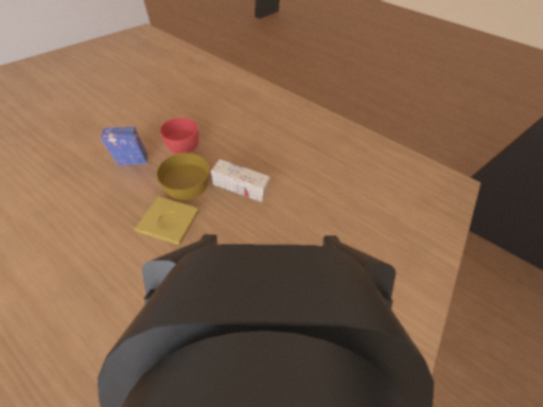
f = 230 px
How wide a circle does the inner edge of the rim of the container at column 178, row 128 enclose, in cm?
7

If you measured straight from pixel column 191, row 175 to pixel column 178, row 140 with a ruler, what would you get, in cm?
7

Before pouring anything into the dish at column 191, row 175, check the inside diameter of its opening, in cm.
8

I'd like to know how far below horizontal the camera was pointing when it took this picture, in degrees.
55

